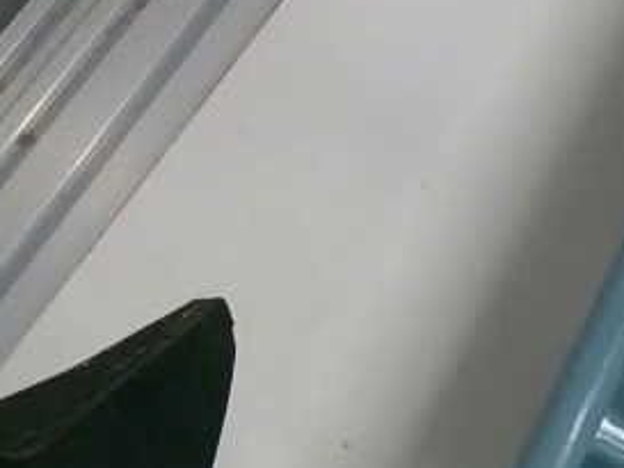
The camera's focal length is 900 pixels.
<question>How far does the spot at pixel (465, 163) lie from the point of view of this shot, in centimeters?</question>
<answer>40.7 centimeters</answer>
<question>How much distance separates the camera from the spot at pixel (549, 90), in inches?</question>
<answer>16.4 inches</answer>
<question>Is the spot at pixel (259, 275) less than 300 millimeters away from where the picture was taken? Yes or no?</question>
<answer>No</answer>
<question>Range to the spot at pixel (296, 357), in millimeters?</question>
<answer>385 millimeters</answer>
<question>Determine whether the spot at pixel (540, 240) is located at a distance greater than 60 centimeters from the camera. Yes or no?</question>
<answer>No</answer>
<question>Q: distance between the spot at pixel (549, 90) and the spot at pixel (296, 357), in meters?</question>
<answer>0.173 meters</answer>
